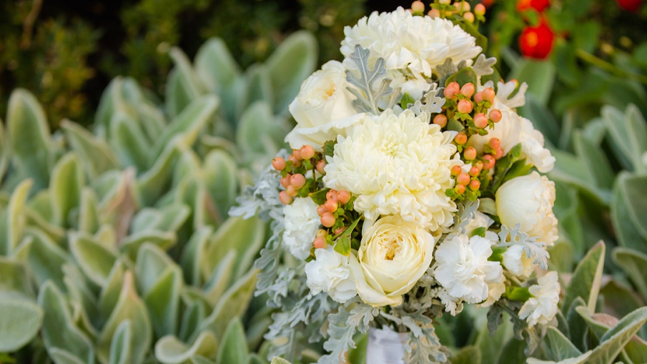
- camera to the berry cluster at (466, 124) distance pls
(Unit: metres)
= 0.925
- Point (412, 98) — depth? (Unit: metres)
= 0.931
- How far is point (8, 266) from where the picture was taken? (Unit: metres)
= 1.279
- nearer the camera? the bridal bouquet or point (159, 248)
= bridal bouquet
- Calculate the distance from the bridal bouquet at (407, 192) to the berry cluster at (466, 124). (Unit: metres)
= 0.087
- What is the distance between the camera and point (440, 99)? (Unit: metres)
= 0.912
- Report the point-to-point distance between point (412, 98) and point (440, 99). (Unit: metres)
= 0.029
